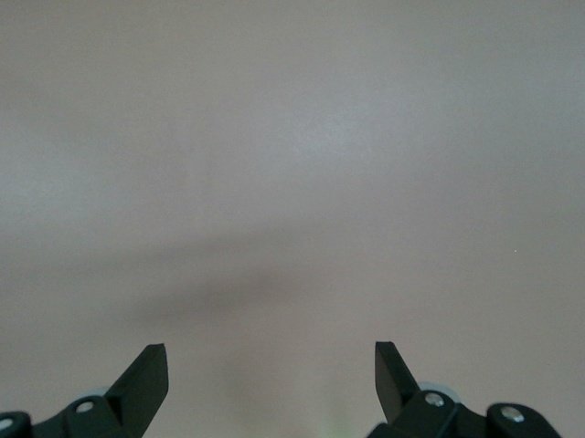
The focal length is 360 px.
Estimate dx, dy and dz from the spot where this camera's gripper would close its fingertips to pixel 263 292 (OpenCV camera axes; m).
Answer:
(-0.047, 0.075, 0.496)

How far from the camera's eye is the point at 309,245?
2.133 ft

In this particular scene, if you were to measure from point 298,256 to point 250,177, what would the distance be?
0.168 metres

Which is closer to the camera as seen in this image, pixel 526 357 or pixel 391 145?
pixel 391 145

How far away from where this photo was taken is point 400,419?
0.326 ft

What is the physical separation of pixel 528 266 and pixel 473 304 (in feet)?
0.404

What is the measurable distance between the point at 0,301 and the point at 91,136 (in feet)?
1.182

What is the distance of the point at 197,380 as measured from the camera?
68.2 cm

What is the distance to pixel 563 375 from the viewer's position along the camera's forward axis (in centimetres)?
68.8

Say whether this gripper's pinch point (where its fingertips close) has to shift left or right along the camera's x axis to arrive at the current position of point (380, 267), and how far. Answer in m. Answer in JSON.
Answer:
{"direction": "right", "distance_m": 0.170}

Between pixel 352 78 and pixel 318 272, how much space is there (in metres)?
0.349

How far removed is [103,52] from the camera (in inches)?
23.61

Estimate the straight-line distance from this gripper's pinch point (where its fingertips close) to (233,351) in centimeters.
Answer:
55.8

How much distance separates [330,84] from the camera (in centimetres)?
61.0

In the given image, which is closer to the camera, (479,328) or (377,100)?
(377,100)

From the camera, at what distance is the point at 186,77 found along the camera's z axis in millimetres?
607

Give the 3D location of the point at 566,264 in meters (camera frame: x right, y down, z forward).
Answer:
(0.509, 0.082, 0.657)

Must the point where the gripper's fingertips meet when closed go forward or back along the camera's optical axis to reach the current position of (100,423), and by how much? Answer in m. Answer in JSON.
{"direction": "back", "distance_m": 0.066}

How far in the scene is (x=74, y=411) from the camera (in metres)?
0.103

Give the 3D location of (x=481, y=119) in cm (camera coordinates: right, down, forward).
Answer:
(32.9, -17.8, 62.0)

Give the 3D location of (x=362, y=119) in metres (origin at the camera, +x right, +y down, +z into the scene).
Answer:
(0.119, -0.177, 0.620)

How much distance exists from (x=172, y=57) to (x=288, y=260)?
409mm

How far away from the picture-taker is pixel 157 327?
2.185ft

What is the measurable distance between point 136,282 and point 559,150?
80.6 centimetres

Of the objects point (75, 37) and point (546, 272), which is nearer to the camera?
point (75, 37)
